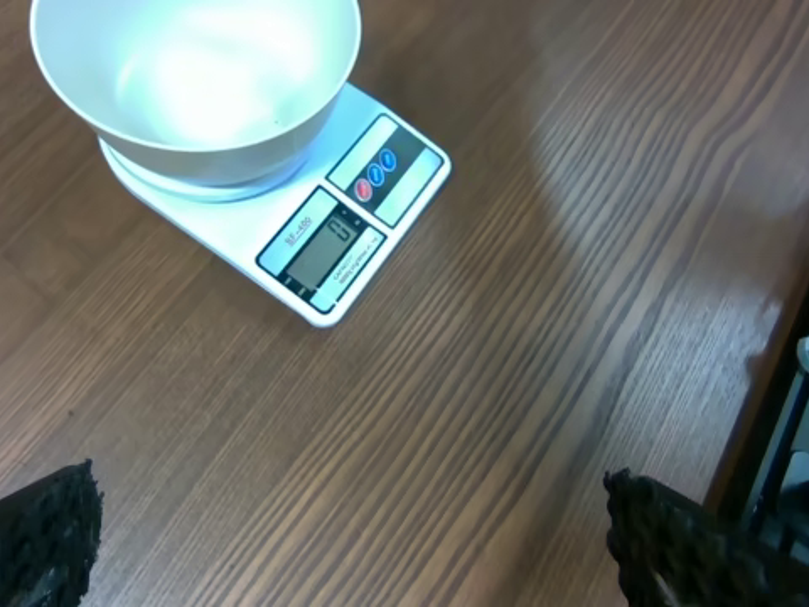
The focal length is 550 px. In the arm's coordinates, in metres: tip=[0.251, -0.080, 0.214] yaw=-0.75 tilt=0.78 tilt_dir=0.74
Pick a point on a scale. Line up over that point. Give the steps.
Scale: at (331, 206)
Going straight down, the gripper lands at: (328, 489)
Error right in the image ≈ -0.004 m
Error up in the image ≈ 0.170 m
Image right, in the arm's axes = (cos(yaw), sin(yaw)) = (cos(-0.75), sin(-0.75)) = (0.732, -0.682)
Image up, in the arm's axes = (-sin(yaw), cos(yaw)) = (0.682, 0.732)
Move = error right × image right + error up × image up = -0.004 × (0.732, -0.682) + 0.170 × (0.682, 0.732) = (0.113, 0.127) m
New position = tip + move = (0.251, -0.080) + (0.113, 0.127) = (0.364, 0.047) m
Length of the move = √(0.113² + 0.127²) = 0.170 m
Already lined up (within 0.02 m)? 0.170 ≥ 0.02, so no
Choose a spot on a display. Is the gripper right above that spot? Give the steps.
Display: at (322, 250)
Going straight down, the gripper lands at: (328, 489)
Error right in the image ≈ -0.008 m
Error up in the image ≈ 0.140 m
Image right, in the arm's axes = (cos(yaw), sin(yaw)) = (cos(-0.75), sin(-0.75)) = (0.732, -0.682)
Image up, in the arm's axes = (-sin(yaw), cos(yaw)) = (0.682, 0.732)
Move = error right × image right + error up × image up = -0.008 × (0.732, -0.682) + 0.140 × (0.682, 0.732) = (0.090, 0.108) m
New position = tip + move = (0.251, -0.080) + (0.090, 0.108) = (0.341, 0.028) m
Length of the move = √(0.090² + 0.108²) = 0.141 m
Lined up (within 0.02 m)? 0.141 ≥ 0.02, so no
